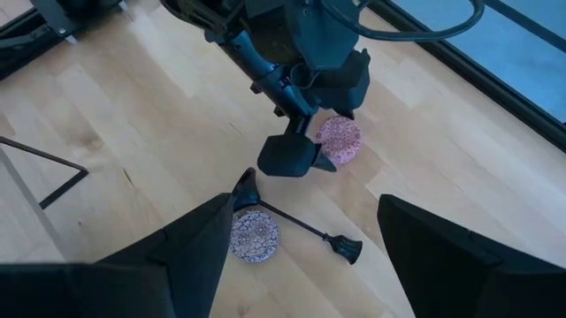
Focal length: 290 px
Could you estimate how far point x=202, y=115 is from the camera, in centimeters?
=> 44.5 centimeters
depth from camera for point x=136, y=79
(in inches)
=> 18.4 inches
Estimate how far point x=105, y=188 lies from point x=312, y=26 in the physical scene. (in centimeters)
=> 37.5 centimeters
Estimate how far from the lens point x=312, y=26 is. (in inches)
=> 8.1 inches
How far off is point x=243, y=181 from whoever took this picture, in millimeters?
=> 350 millimeters
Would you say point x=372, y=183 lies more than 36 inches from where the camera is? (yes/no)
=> no
